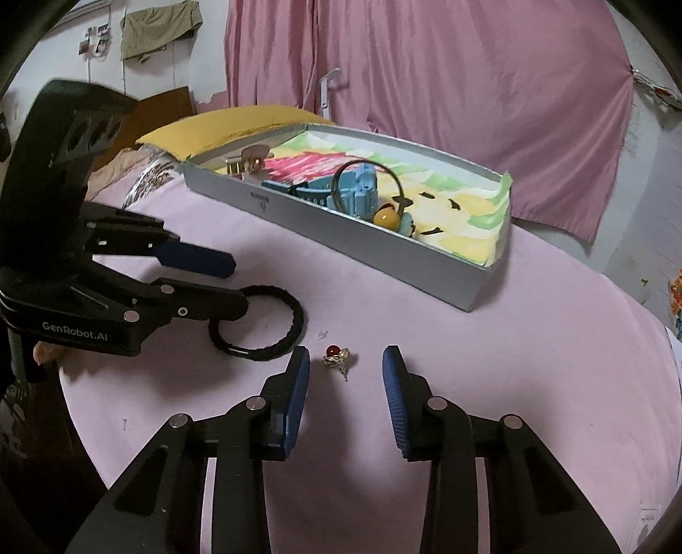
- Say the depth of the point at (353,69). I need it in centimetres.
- Roughly 104.4 cm.
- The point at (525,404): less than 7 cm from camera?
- no
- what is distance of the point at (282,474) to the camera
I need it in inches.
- The depth is 3.6 in.
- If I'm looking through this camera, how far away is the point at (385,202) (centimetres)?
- About 24.9 cm.
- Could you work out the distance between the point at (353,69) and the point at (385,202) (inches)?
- It's about 53.1 in.
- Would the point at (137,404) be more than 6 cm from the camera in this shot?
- yes
